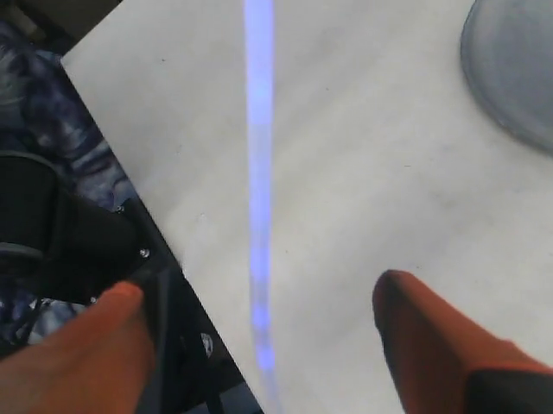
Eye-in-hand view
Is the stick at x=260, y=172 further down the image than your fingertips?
no
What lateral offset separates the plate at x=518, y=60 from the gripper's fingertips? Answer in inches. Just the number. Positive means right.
+8.6
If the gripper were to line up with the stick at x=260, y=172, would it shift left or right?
left
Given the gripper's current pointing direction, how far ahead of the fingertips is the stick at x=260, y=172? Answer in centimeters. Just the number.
33.3
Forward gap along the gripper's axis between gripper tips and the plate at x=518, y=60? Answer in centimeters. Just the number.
29.1
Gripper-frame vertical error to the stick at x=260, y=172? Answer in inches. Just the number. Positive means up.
-2.8
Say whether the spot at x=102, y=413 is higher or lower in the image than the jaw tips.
lower
